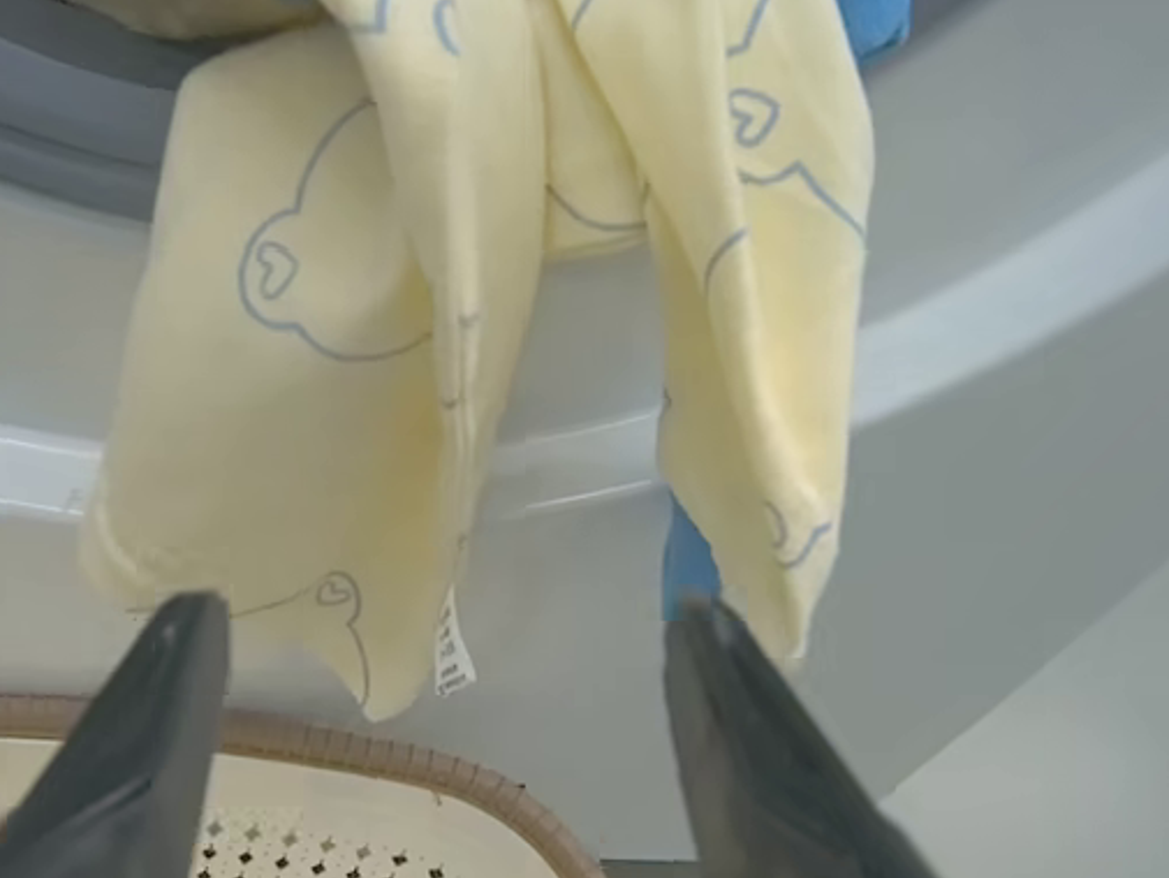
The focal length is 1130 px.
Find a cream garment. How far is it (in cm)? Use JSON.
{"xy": [549, 77], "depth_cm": 19.9}
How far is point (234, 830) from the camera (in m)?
0.360
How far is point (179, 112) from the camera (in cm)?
20.4
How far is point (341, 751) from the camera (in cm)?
34.0
